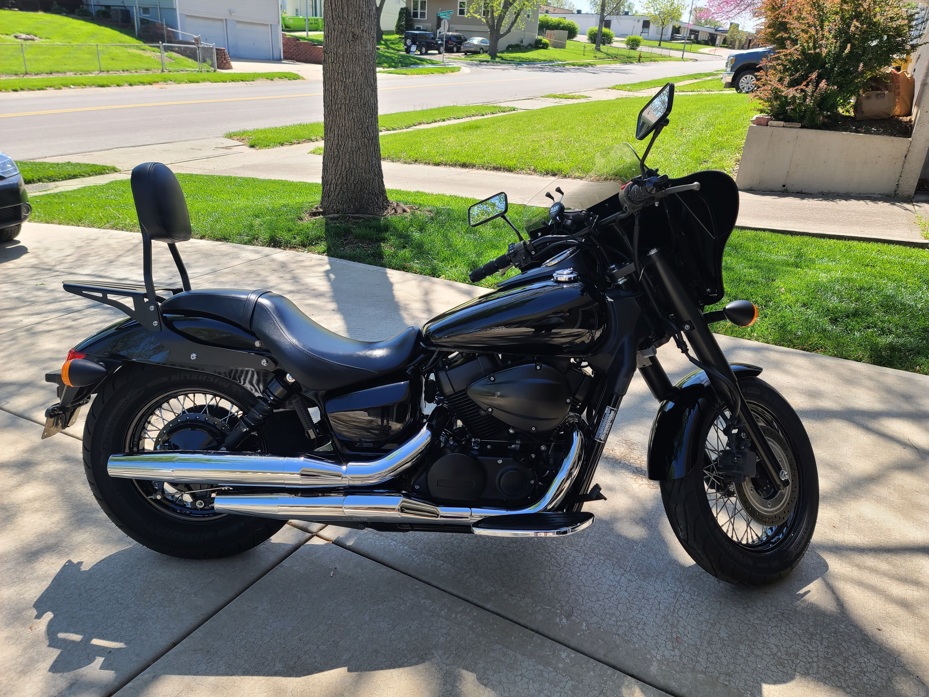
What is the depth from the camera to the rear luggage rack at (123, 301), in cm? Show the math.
Opposite edges: (63, 282), (182, 290)
Actual span across the line of sight ≈ 33.9 cm
Apparent span = √((182 − 63)² + (290 − 282)²) = 119 px
Focal length ≈ 670 px
Distance from the camera = focal length × actual span ÷ apparent span = 670 × 33.9 ÷ 119 = 190.9 cm
